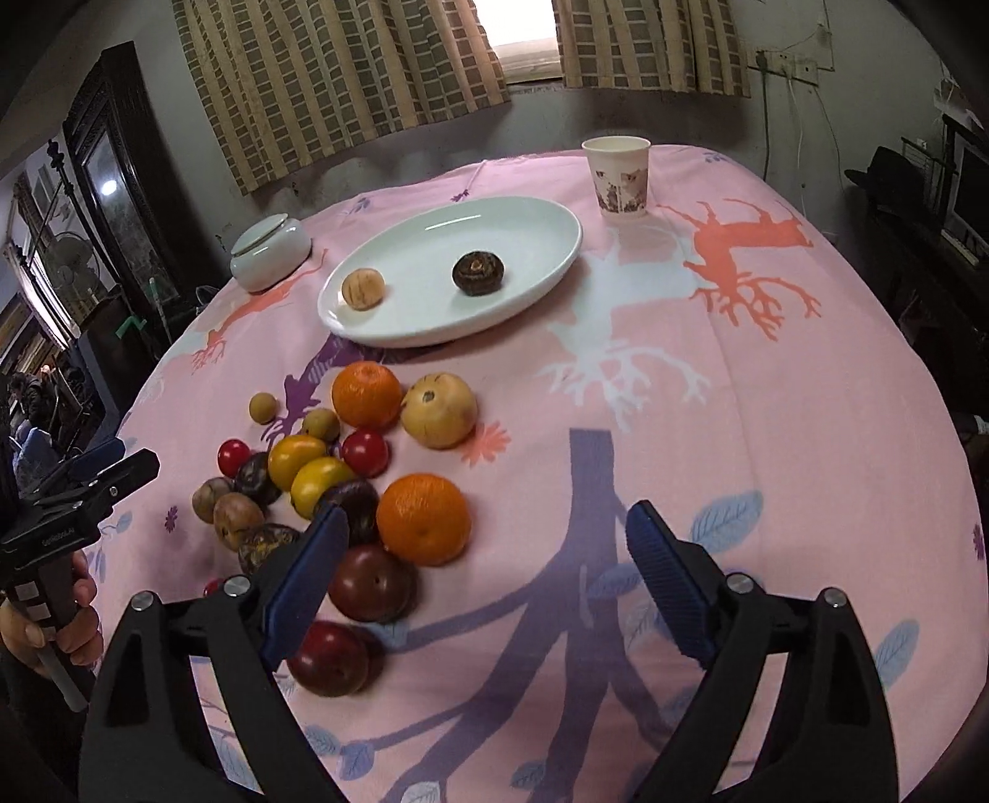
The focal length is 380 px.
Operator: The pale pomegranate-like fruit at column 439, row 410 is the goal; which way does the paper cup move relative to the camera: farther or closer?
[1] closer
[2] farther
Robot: 1
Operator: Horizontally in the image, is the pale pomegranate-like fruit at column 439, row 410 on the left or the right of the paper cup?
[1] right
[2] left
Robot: 2
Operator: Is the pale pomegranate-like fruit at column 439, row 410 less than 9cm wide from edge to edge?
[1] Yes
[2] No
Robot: 1
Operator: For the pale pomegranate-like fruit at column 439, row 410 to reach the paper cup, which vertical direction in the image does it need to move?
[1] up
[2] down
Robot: 1
